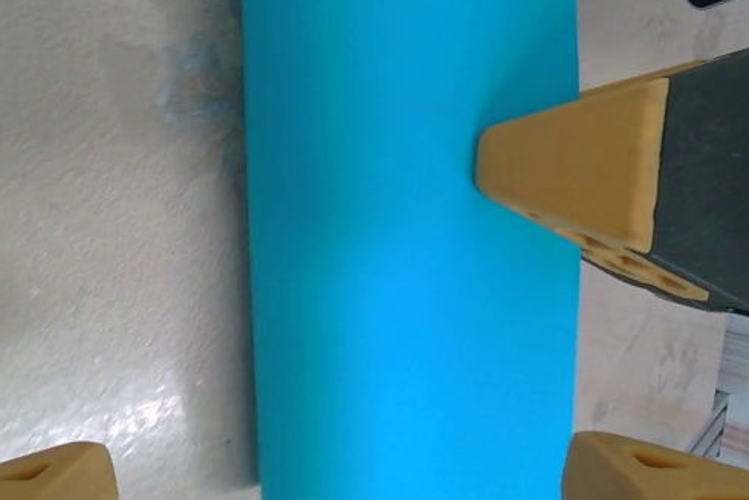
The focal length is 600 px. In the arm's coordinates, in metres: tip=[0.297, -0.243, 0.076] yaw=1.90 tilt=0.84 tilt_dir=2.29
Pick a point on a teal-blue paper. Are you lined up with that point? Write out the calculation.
Teal-blue paper: pixel (411, 8)
Spot straight below the gripper: (141, 363)
Error right in the picture ≈ 0.045 m
Error up in the picture ≈ 0.078 m
Picture right, in the arm's axes = (cos(yaw), sin(yaw)) = (cos(1.90), sin(1.90)) = (-0.323, 0.946)
Picture up, in the arm's axes = (-sin(yaw), cos(yaw)) = (-0.946, -0.323)
Move = error right × picture right + error up × picture up = 0.045 × (-0.323, 0.946) + 0.078 × (-0.946, -0.323) = (-0.088, 0.017) m
New position = tip + move = (0.297, -0.243) + (-0.088, 0.017) = (0.209, -0.226) m
Length of the move = √((-0.088)² + 0.017²) = 0.090 m
Lined up (within 0.02 m)? 0.090 ≥ 0.02, so no
